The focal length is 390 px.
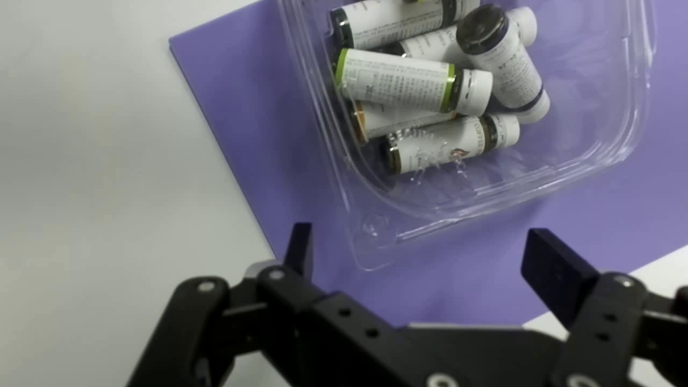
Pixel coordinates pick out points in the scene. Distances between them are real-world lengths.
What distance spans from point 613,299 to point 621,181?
212 millimetres

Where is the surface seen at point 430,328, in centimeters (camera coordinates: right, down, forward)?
(2.1, 3.3, 9.8)

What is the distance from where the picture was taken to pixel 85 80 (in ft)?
0.680

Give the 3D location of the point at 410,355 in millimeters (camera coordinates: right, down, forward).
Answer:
(12, 31, 76)

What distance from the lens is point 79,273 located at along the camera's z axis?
0.747 feet

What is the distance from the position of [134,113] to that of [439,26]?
0.560ft

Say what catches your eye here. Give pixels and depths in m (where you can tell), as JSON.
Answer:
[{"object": "plastic container", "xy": [583, 126], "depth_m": 0.256}, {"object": "clear lid", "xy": [374, 224]}]

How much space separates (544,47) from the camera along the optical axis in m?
0.241

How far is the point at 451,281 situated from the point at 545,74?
0.144 meters

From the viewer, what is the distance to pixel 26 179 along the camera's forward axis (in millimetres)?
213

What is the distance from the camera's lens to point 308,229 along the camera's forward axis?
0.148m

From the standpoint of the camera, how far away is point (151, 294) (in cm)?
23.7

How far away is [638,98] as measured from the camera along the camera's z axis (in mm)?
260

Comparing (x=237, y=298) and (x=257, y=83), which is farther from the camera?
(x=257, y=83)

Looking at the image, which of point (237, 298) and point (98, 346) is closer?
point (237, 298)

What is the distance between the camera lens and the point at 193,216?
0.756 ft

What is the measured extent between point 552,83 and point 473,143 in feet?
0.241

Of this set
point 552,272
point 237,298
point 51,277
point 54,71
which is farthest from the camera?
point 51,277
